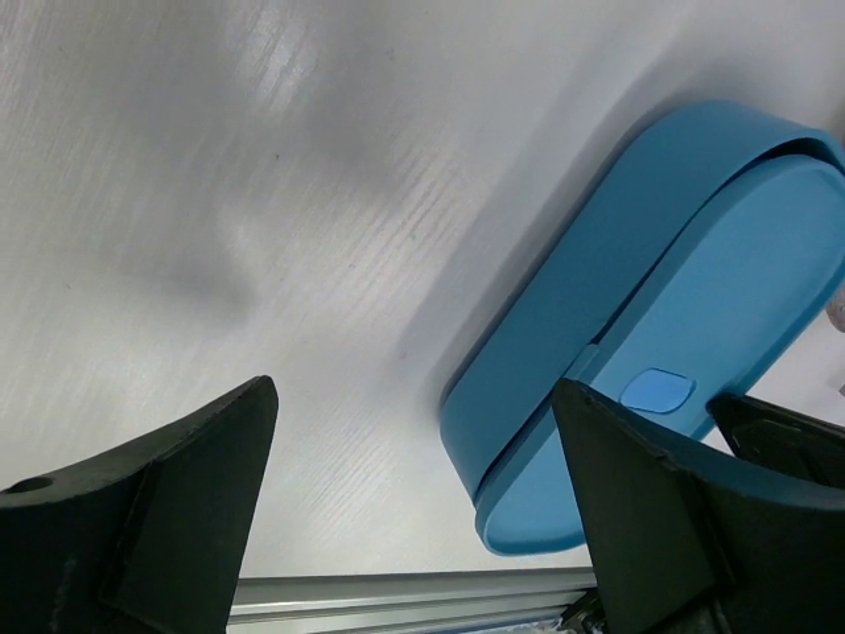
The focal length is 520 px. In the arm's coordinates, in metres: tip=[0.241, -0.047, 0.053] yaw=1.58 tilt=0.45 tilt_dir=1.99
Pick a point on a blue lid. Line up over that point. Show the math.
Blue lid: at (743, 278)
Where the gripper would land: (368, 303)
Offset right in the image ≈ 0.121 m
Offset up in the image ≈ 0.010 m
Image right, in the arm's axes = (cos(yaw), sin(yaw)) = (cos(1.58), sin(1.58)) = (-0.009, 1.000)
Image up, in the arm's axes = (-sin(yaw), cos(yaw)) = (-1.000, -0.009)
Move = offset right * image right + offset up * image up = 0.121 * (-0.009, 1.000) + 0.010 * (-1.000, -0.009) = (-0.011, 0.121) m
Target = tip + move = (0.241, -0.047) + (-0.011, 0.121) = (0.230, 0.074) m
Length of the move = sqrt((-0.011)^2 + 0.121^2) = 0.121 m
Lined up before the move (within 0.02 m)? 0.121 >= 0.02, so no
